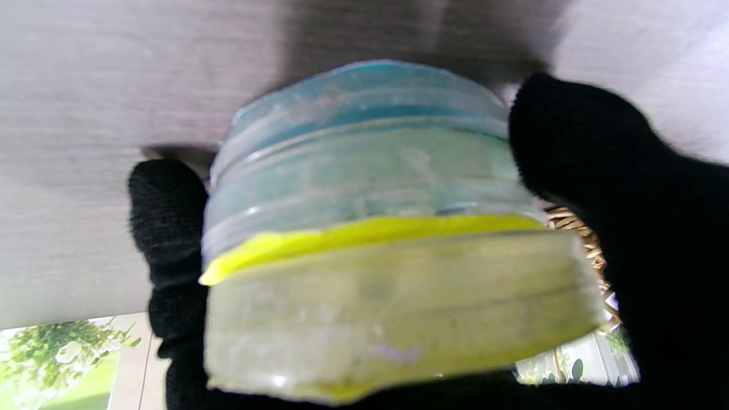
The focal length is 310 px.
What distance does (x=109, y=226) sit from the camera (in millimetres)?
121

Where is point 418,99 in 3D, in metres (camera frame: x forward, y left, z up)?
(0.063, -0.009, 0.021)

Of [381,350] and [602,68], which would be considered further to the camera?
[602,68]

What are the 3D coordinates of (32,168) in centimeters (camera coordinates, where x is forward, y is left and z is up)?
(7.7, 8.5, 0.8)

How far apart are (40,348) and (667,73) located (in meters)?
0.770

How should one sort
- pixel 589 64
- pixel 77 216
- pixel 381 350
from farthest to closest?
pixel 77 216, pixel 589 64, pixel 381 350

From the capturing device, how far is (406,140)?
0.060m

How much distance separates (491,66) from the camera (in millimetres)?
67

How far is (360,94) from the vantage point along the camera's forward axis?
0.203ft

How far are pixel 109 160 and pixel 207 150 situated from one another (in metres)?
0.024

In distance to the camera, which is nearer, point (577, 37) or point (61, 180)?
point (577, 37)

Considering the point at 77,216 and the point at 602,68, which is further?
the point at 77,216

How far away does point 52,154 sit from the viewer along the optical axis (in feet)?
0.238

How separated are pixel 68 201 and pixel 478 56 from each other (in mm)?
125

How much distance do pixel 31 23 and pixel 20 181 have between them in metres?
0.063

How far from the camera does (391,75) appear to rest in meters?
0.063

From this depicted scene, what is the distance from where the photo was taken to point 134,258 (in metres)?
0.175

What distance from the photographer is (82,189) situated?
3.57 inches

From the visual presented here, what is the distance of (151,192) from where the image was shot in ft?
0.259

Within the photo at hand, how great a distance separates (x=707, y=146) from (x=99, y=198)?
0.786 ft

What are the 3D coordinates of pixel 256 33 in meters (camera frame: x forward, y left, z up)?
(0.051, 0.019, 0.028)

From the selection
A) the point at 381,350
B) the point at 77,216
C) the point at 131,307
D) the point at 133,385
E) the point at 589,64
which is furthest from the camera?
the point at 133,385

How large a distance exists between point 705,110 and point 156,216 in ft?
0.559
